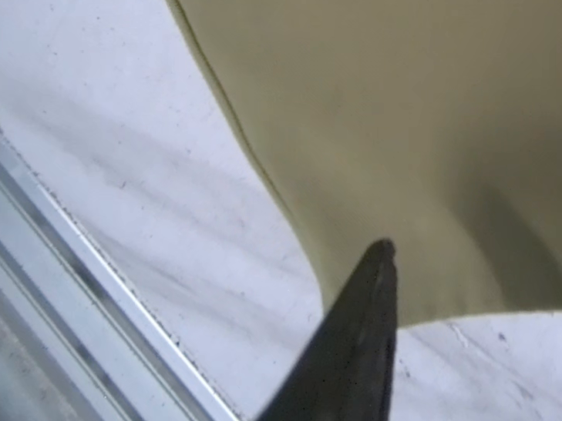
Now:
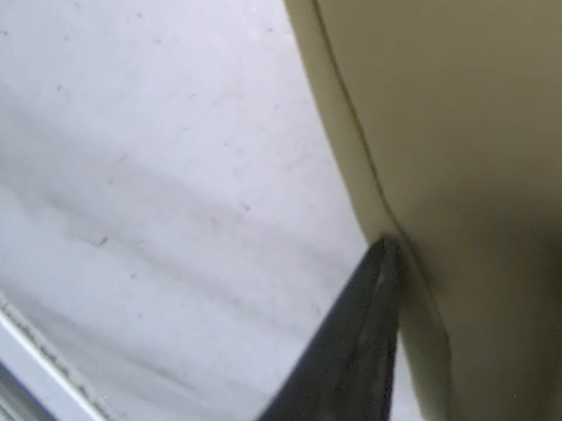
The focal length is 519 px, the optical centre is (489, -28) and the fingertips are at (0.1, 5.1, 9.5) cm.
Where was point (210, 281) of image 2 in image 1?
[181, 207]
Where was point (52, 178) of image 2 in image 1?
[92, 145]
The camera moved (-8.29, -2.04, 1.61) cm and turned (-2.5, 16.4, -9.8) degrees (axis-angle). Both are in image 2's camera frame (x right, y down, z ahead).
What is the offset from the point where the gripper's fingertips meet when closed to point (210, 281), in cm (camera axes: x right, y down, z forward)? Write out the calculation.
Same point in image 1: (181, 207)
Lens distortion: small
Without the rotation = (181, 207) rotated by (2.5, -16.4, 9.8) degrees = (-107, 156)
Disparity in x = -107 − 210 = -317 px
Pixels from centre = -107 − 489 = -596 px
Depth = (focal length × move right − pixels from centre × move ahead) ÷ disparity = (519 × (-8.29) − (-596) × 1.61) ÷ (-317) = (-4302.51 − (-959.56)) ÷ (-317) = -3342.95 ÷ (-317) = 10.5 cm
Right of the camera ≈ -5.7 cm
Down from the camera ≈ 5.9 cm
Offset = (right, down, depth) − fingertips = (-5.7, 5.9, 10.5) − (0.1, 5.1, 9.5) = (-5.8, 0.8, 1.0) cm
If I closed now, would that point be between the fingertips? no
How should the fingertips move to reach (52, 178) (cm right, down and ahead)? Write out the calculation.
Same point in image 1: (92, 145)
Lens distortion: small
Without the rotation = (92, 145) rotated by (2.5, -16.4, 9.8) degrees = (-246, 68)
Disparity in x = -246 − 52 = -298 px
Pixels from centre = -246 − 489 = -735 px
Depth = (focal length × move right − pixels from centre × move ahead) ÷ disparity = (519 × (-8.29) − (-735) × 1.61) ÷ (-298) = (-4302.51 − (-1183.35)) ÷ (-298) = -3119.16 ÷ (-298) = 10.5 cm
Right of the camera ≈ -8.9 cm
Down from the camera ≈ 3.9 cm
Offset = (right, down, depth) − fingertips = (-8.9, 3.9, 10.5) − (0.1, 5.1, 9.5) = (-9.0, -1.2, 1.0) cm
If I closed now, would that point be between the fingertips? no
